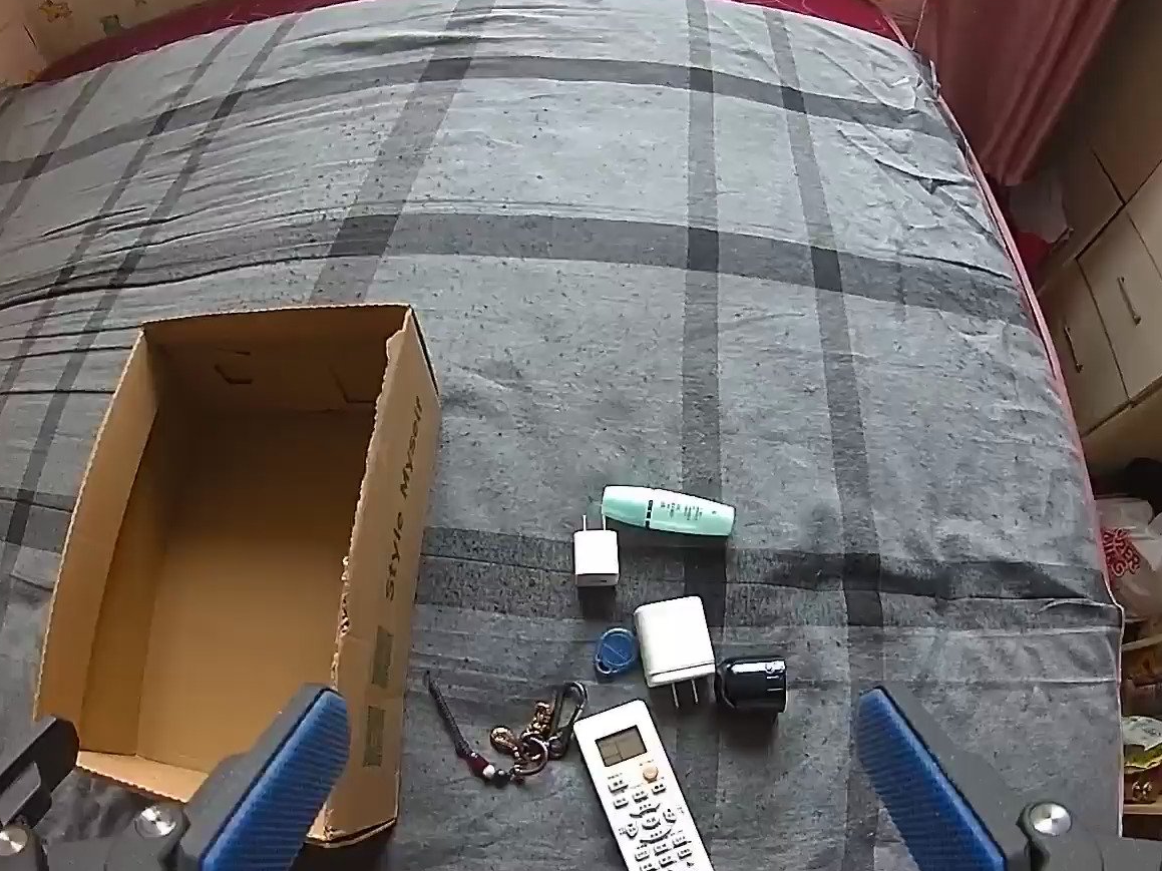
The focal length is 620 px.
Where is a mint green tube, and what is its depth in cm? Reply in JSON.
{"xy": [649, 508], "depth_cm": 40.9}
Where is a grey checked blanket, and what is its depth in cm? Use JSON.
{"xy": [688, 242], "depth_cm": 51.8}
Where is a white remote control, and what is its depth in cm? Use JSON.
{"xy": [660, 843], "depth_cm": 33.4}
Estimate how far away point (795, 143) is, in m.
0.586
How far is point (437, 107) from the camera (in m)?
0.575
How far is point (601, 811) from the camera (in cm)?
35.3
